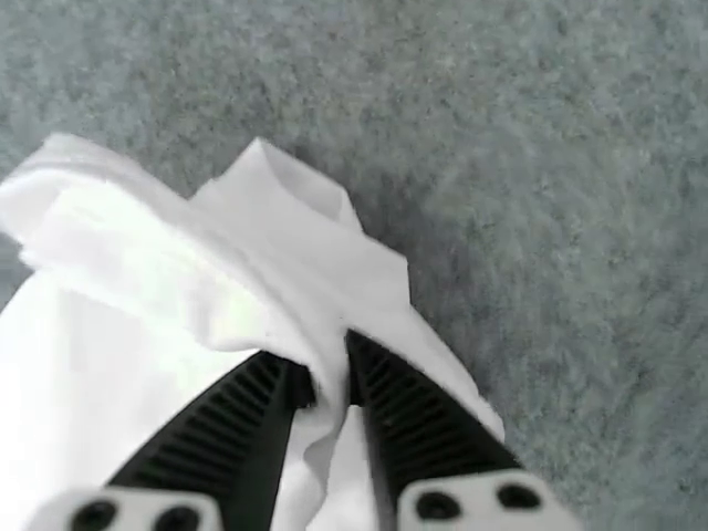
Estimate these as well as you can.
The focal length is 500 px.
how far away is the surface at (644, 27) from the camera in this shot
approximately 19.2 centimetres
From this vantage point, how far off is the surface at (451, 325)?
approximately 19.1 centimetres
Next, the distance between the surface at (436, 19) and the surface at (519, 129).
approximately 5.6 centimetres
i need the depth for the surface at (436, 19)
approximately 20.0 centimetres
From where this photo was taken, how far away is the surface at (677, 357)?
approximately 18.3 centimetres
Find the depth of the surface at (626, 419).
approximately 18.4 centimetres
Say the depth of the surface at (519, 129).
approximately 19.3 centimetres
Estimate the real-world distance between the surface at (644, 27) and the surface at (677, 357).
approximately 12.6 centimetres
